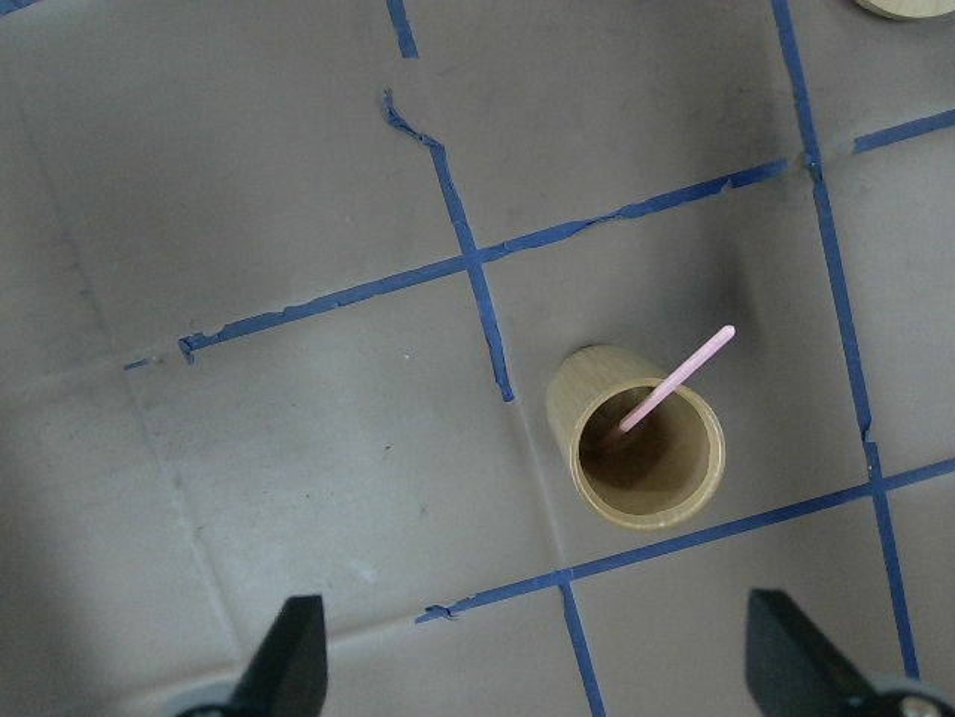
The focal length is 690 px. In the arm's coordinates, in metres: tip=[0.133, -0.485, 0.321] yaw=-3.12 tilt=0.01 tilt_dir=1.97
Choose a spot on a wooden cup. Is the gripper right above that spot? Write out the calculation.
Wooden cup: at (640, 456)
Spot straight below the gripper: (497, 392)
Offset right in the image ≈ 0.092 m
Offset up in the image ≈ -0.039 m
Image right, in the arm's axes = (cos(yaw), sin(yaw)) = (cos(-3.12), sin(-3.12)) = (-1.000, -0.022)
Image up, in the arm's axes = (-sin(yaw), cos(yaw)) = (0.022, -1.000)
Move = offset right × image right + offset up × image up = 0.092 × (-1.000, -0.022) + (-0.039) × (0.022, -1.000) = (-0.093, 0.037) m
New position = tip + move = (0.133, -0.485) + (-0.093, 0.037) = (0.040, -0.448) m
Length of the move = √((-0.093)² + 0.037²) = 0.100 m
Lined up (within 0.02 m)? 0.100 ≥ 0.02, so no
